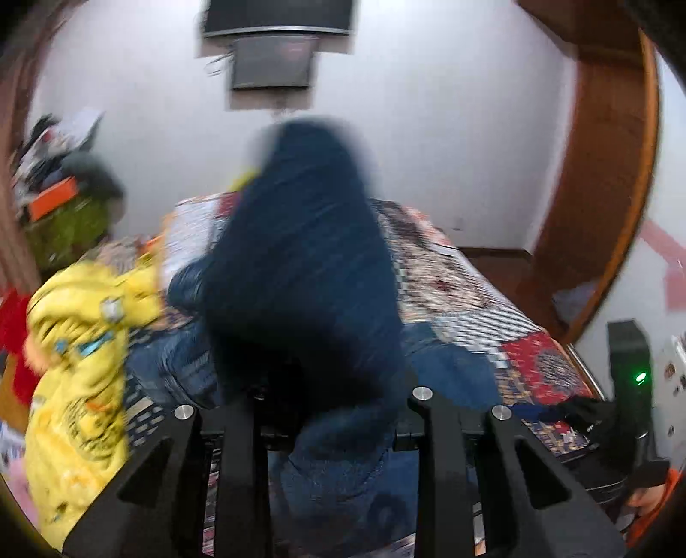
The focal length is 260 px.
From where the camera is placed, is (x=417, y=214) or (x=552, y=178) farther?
(x=552, y=178)

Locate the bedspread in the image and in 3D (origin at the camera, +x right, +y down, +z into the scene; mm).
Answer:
(472, 292), at (294, 30, 552)

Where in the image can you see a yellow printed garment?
(82, 365)

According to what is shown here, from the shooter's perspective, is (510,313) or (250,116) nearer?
(510,313)

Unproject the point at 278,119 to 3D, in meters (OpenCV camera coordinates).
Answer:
(-0.308, -0.754, 1.060)

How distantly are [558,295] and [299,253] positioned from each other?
185.1cm

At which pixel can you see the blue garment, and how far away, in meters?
(309, 275), 0.061 meters

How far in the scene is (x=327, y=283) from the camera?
6.2cm

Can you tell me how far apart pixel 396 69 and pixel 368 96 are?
0.738ft

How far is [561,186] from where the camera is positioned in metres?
1.396

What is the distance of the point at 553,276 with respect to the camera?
155.2 centimetres

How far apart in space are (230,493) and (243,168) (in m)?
1.354

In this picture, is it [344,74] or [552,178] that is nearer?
[344,74]

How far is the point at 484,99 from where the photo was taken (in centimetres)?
112.4

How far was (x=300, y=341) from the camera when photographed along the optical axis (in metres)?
0.065

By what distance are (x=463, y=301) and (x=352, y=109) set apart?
1068mm

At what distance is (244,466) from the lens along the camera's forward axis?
0.050m

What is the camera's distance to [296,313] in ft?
0.200

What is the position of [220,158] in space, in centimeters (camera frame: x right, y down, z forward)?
(-60.5, -59.4, 110.1)

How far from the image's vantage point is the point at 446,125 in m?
1.212
